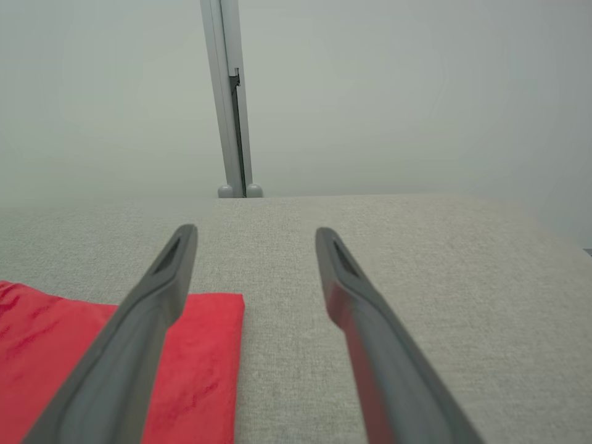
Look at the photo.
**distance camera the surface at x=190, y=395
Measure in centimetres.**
Depth: 16.8cm.

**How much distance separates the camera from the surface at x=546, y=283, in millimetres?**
291mm from the camera.

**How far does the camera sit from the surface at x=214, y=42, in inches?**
That's 21.8in.

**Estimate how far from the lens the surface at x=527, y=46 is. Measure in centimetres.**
Depth: 56.1cm.

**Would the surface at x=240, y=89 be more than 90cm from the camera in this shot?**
No

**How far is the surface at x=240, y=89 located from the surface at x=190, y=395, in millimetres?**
It's about 573mm.

